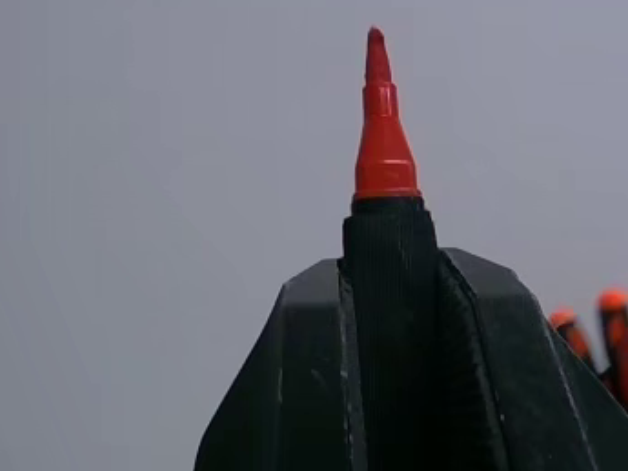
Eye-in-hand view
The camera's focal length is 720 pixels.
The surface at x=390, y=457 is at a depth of 3.3 in.
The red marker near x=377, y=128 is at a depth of 3.9 in.
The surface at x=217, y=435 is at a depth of 2.7 in.
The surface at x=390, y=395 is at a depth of 3.3 in.
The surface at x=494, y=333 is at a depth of 2.9 in.
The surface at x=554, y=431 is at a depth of 2.5 in.
